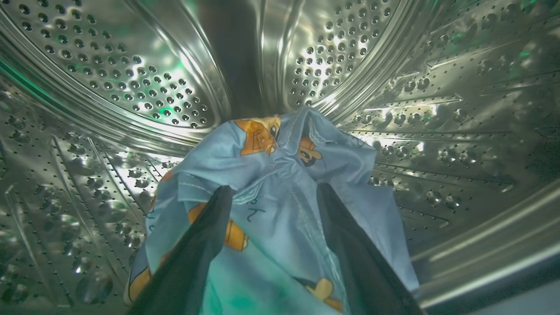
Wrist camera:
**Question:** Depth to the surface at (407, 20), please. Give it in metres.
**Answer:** 0.253 metres

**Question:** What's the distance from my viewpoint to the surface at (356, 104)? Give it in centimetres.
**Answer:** 31.9 centimetres

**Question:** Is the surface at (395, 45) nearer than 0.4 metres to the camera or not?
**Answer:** Yes

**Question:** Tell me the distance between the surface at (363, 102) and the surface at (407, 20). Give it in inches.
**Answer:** 4.3 inches

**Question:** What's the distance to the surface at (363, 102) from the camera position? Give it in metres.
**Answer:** 0.314 metres

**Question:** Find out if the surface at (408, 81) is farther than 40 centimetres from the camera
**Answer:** No

